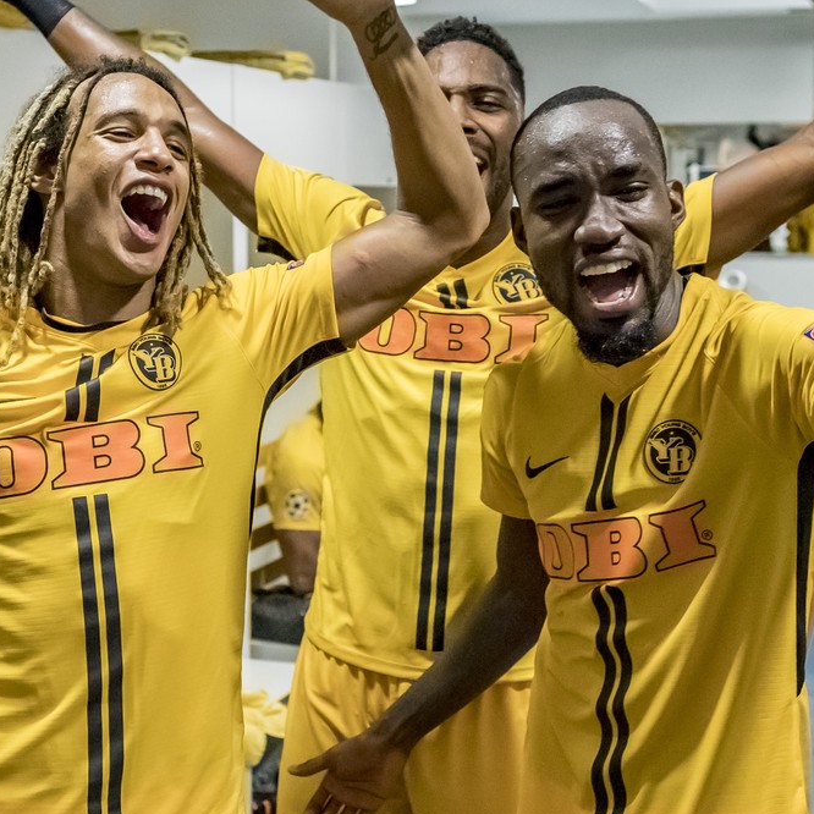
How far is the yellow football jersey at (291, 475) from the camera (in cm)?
466.4
